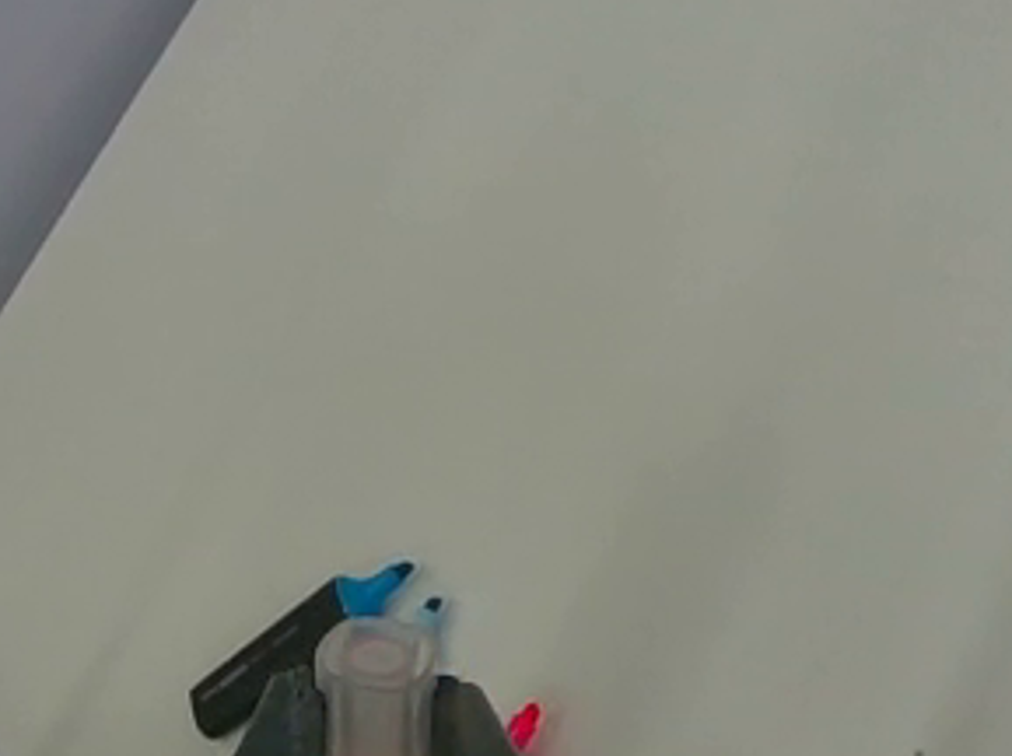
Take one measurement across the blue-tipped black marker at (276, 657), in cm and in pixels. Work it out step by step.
Actual span ~ 9.5 cm
Edge pixels: (197, 719), (402, 561)
Span in pixels = sqrt((402 - 197)**2 + (719 - 561)**2) = 259 px
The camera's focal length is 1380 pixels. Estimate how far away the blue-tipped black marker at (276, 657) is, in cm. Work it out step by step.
Depth = focal length * actual span / span in pixels = 1380 * 9.5 / 259 = 50.6 cm
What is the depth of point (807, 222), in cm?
45.7
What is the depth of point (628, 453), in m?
0.455
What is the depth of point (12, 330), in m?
0.725
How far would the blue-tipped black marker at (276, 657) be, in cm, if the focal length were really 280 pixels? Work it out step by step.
Depth = focal length * actual span / span in pixels = 280 * 9.5 / 259 = 10.3 cm
